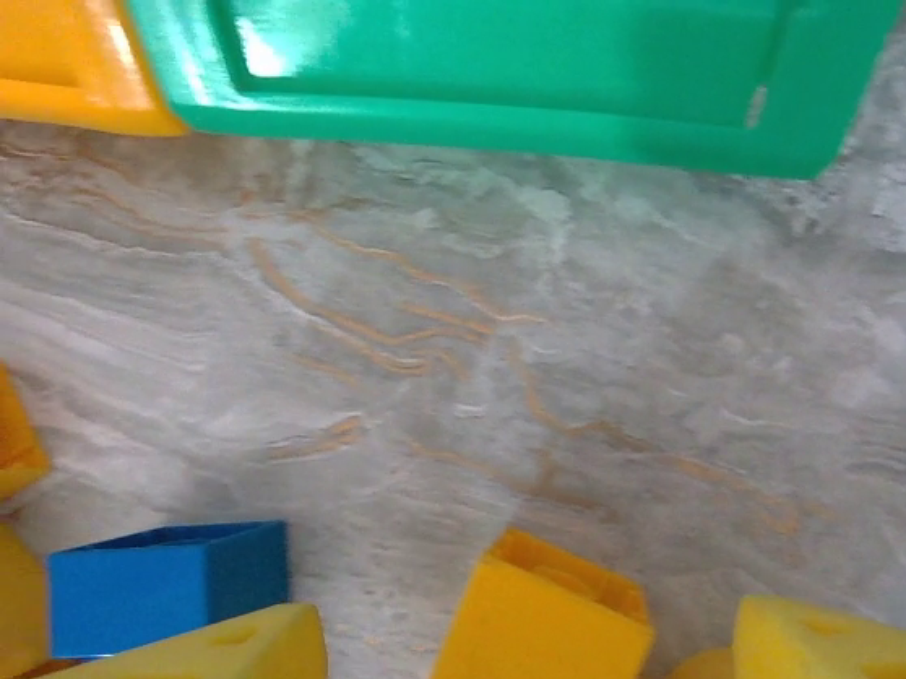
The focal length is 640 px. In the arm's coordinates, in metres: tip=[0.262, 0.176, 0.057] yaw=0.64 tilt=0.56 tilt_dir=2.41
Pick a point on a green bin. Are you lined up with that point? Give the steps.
Green bin: at (520, 72)
Where the gripper would land: (528, 630)
Offset right in the picture ≈ 0.000 m
Offset up in the picture ≈ 0.089 m
Picture right, in the arm's axes = (cos(yaw), sin(yaw)) = (cos(0.64), sin(0.64)) = (0.802, 0.597)
Picture up, in the arm's axes = (-sin(yaw), cos(yaw)) = (-0.597, 0.802)
Move = offset right · picture right + offset up · picture up = 0.000 · (0.802, 0.597) + 0.089 · (-0.597, 0.802) = (-0.053, 0.071) m
Goal = tip + move = (0.262, 0.176) + (-0.053, 0.071) = (0.209, 0.247) m
Distance to move = √((-0.053)² + 0.071²) = 0.089 m
Lined up (within 0.02 m)? 0.089 ≥ 0.02, so no
